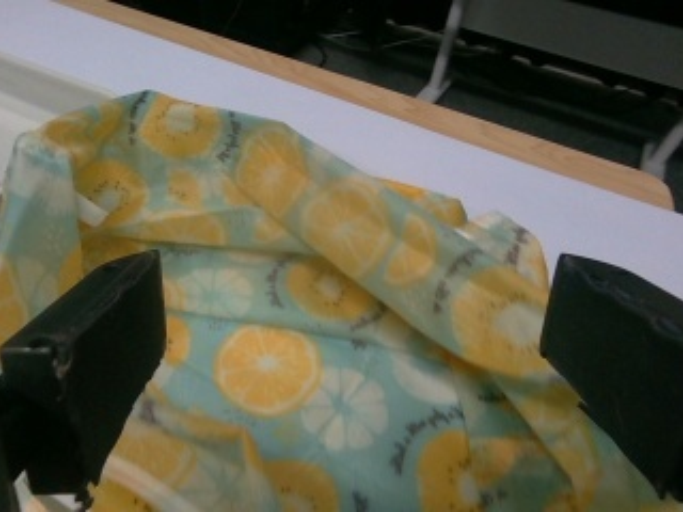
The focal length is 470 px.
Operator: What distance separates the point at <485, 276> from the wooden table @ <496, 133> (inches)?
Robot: About 12.0in.
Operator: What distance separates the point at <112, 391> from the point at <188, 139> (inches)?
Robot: About 8.2in.
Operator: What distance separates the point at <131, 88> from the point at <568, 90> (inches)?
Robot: About 77.7in.
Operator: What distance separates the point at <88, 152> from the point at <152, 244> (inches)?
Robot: About 2.3in.
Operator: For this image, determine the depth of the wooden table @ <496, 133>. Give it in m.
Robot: About 0.450m.
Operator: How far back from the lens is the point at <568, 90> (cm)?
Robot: About 194.1cm.
